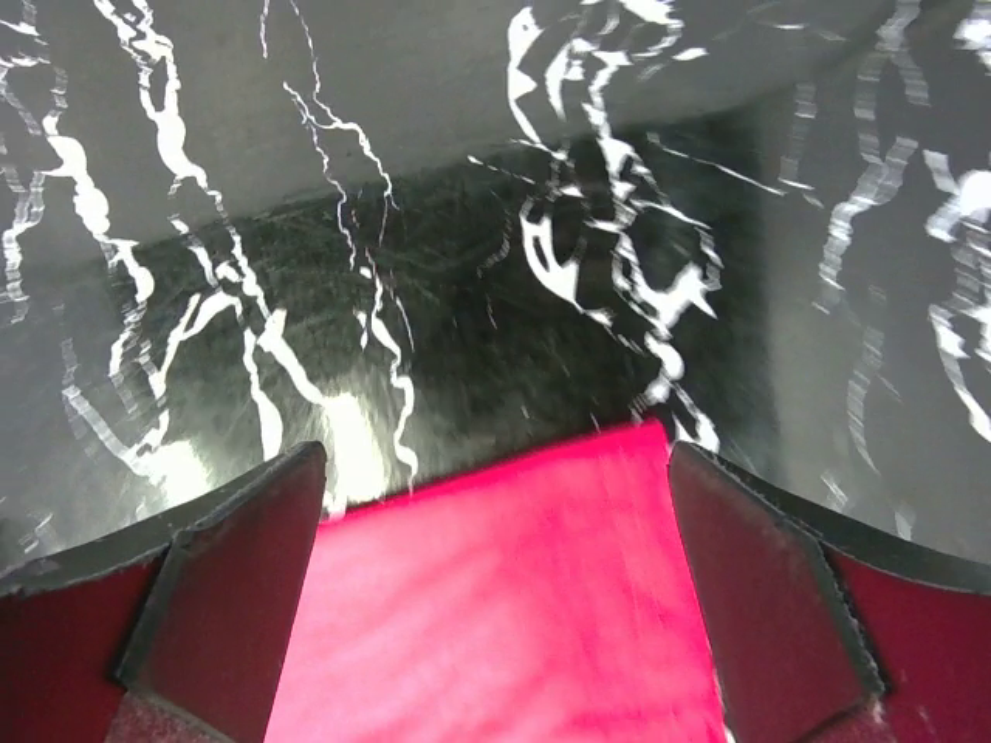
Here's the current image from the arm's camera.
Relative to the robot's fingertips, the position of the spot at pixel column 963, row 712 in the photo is lower.
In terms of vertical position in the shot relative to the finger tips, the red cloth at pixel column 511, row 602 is further down.
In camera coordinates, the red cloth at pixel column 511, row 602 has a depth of 203 mm.
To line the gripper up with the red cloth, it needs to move 5 mm right.
